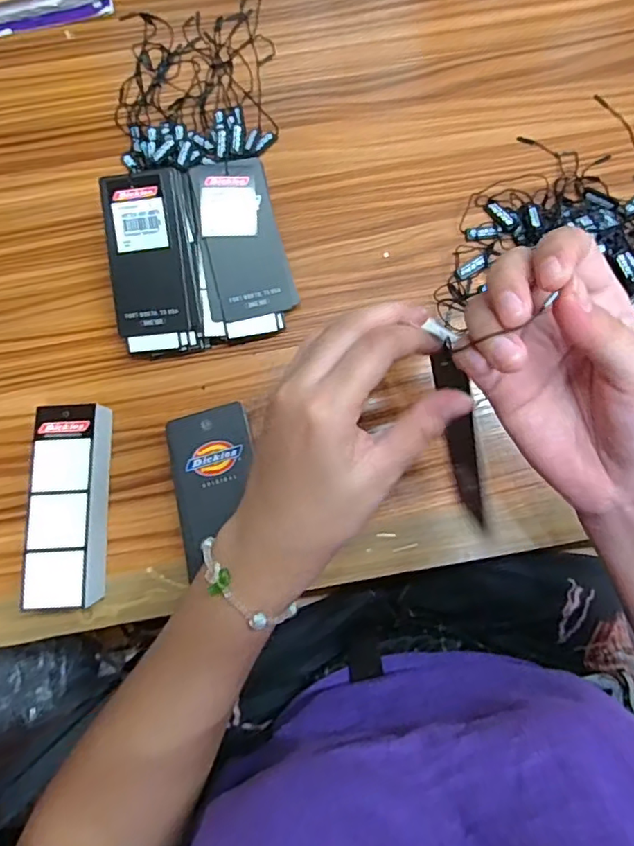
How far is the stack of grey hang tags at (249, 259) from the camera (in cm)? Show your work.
Opposite edges: (222, 164), (246, 336)
True size ≈ 12.3 cm
Size in the image = √((246 − 222)² + (336 − 164)²) = 174 px
Focal length ≈ 550 px
Depth = focal length × true size / size in the image = 550 × 12.3 / 174 = 38.9 cm
